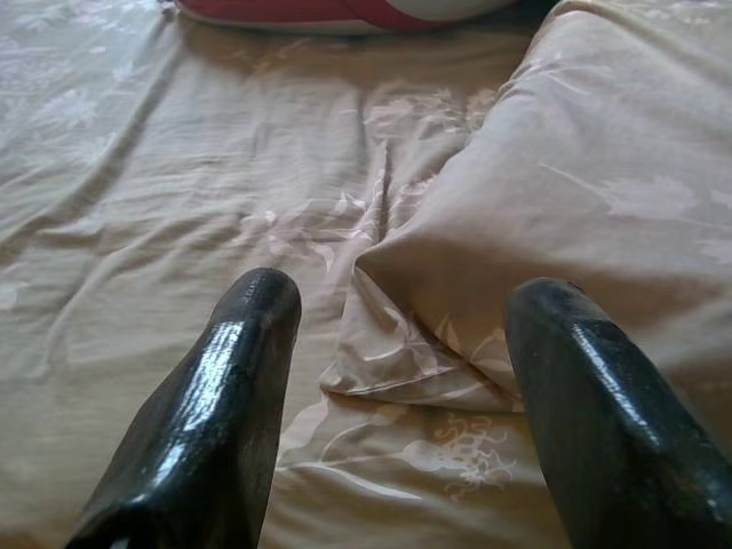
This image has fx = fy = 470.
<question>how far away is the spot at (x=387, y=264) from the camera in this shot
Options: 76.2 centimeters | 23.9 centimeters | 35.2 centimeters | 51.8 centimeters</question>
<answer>35.2 centimeters</answer>
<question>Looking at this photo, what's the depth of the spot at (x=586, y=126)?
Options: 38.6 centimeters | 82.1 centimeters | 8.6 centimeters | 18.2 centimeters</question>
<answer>38.6 centimeters</answer>
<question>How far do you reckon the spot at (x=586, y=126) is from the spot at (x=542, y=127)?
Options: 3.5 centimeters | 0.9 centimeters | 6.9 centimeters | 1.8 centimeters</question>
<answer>3.5 centimeters</answer>
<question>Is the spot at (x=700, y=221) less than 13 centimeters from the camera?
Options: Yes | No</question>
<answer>No</answer>
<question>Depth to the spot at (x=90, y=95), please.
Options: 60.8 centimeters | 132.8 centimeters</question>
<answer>60.8 centimeters</answer>
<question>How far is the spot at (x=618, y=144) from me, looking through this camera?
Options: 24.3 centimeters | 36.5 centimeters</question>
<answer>36.5 centimeters</answer>
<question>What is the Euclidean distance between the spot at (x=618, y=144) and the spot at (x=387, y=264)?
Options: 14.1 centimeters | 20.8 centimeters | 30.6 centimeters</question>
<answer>20.8 centimeters</answer>
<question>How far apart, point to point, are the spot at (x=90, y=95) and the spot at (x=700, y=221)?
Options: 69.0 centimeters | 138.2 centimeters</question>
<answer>69.0 centimeters</answer>
